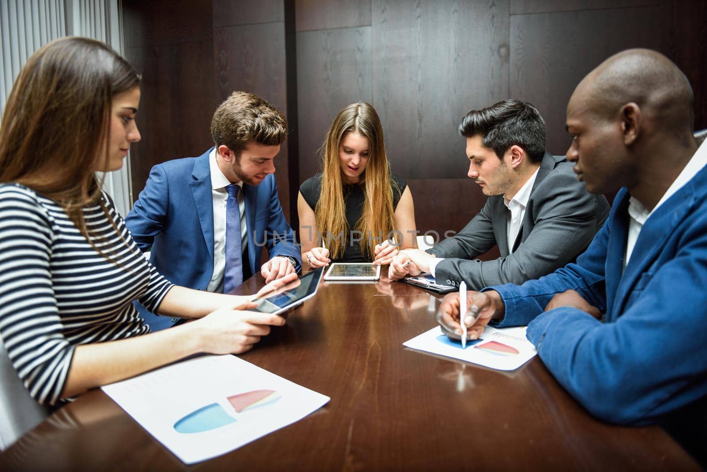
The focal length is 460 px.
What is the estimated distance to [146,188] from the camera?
2127 millimetres

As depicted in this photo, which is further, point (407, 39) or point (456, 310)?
point (407, 39)

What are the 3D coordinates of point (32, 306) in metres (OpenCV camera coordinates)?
(-0.61, 0.13, 0.87)

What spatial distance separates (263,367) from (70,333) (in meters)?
0.46

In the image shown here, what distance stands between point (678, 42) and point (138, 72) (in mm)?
4320

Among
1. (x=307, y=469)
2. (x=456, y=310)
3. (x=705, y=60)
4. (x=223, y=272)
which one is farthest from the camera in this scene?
(x=705, y=60)

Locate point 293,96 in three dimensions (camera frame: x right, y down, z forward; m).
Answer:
(-0.56, -1.31, 4.31)

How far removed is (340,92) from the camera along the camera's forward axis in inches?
171

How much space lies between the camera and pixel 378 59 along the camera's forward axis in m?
4.24

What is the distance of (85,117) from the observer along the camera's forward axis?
1.01m

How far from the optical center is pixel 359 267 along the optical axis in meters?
2.12

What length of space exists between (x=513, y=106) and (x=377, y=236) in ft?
3.48

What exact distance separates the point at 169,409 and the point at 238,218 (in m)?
1.49

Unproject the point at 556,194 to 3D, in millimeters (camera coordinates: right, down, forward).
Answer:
(797, -162, 1806)

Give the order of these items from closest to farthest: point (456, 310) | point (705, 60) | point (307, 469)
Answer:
point (307, 469) < point (456, 310) < point (705, 60)

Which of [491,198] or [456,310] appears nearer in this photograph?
[456,310]

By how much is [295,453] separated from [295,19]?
4.37 metres

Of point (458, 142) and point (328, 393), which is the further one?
point (458, 142)

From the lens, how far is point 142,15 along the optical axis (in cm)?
465

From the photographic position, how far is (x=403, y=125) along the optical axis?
14.0ft

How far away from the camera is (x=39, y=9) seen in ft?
12.1

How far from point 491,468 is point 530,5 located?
424 centimetres

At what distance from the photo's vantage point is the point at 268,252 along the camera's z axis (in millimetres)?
2348
